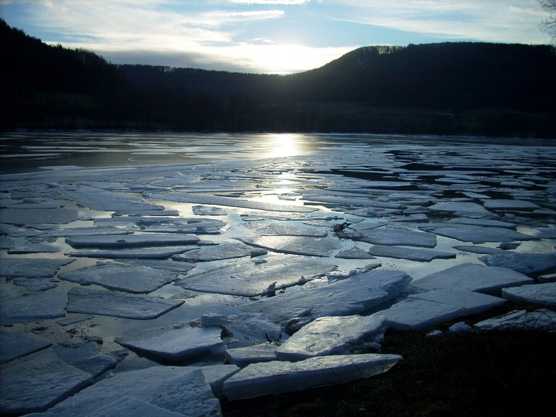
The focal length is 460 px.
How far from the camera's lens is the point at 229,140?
26734mm

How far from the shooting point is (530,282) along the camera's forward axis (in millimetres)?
3381

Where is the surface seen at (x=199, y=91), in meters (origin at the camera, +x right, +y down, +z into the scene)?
(-9.20, -13.68, 54.34)

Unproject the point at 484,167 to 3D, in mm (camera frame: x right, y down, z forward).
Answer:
(5662, -1120, 12742)

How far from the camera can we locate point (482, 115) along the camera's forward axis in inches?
2286

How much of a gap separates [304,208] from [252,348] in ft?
13.4

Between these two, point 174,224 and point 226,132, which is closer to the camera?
point 174,224

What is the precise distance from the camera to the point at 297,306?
2.94 m

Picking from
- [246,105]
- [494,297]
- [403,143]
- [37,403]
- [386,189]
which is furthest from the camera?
[246,105]

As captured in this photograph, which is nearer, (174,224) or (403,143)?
(174,224)

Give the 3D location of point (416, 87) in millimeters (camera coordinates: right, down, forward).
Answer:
(22346, -19559, 75188)

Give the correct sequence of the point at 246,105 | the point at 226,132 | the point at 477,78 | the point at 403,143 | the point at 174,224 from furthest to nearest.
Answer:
the point at 477,78
the point at 246,105
the point at 226,132
the point at 403,143
the point at 174,224

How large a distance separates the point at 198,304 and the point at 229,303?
203 mm

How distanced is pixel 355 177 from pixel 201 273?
6774mm

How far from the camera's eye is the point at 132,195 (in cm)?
714

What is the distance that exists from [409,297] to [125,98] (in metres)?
51.1

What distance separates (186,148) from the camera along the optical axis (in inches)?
729

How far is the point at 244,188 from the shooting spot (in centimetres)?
811

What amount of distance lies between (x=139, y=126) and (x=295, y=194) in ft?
136

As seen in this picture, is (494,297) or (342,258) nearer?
(494,297)

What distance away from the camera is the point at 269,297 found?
3133 mm

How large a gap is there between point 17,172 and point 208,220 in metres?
6.08

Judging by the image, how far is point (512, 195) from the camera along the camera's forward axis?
7750 mm
